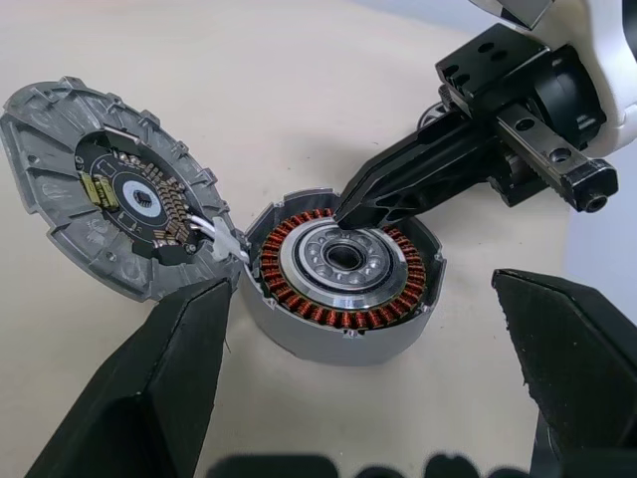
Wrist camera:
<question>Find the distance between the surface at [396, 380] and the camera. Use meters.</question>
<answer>~0.150 m.</answer>
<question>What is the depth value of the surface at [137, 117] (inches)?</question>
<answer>~5.4 in.</answer>
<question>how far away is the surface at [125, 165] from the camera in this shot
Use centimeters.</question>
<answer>~12.3 cm.</answer>
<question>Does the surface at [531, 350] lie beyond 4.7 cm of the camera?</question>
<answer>Yes.</answer>
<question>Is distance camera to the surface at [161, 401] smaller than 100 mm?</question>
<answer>Yes.</answer>
